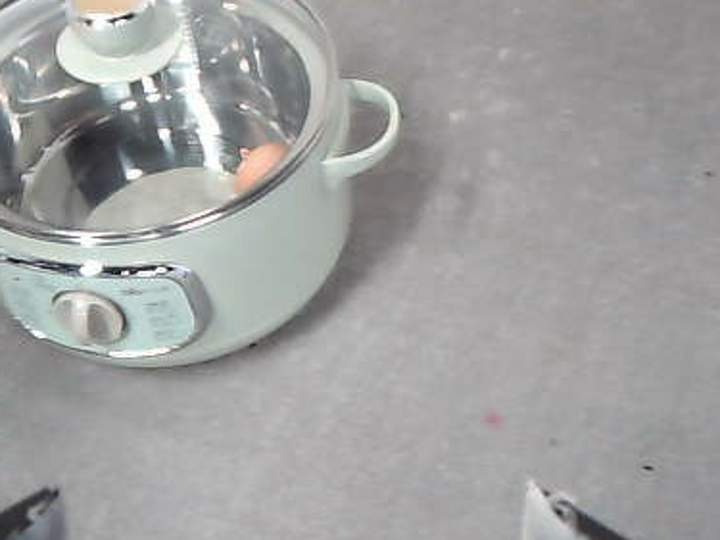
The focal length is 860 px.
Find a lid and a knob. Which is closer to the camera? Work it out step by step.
Lid: pixel (131, 100), depth ≈ 58.5 cm
Knob: pixel (89, 316), depth ≈ 46.8 cm
Compare the depths: 46.8 < 58.5
Answer: knob
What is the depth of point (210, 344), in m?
0.508
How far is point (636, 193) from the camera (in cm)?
60.5
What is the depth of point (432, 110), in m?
0.664
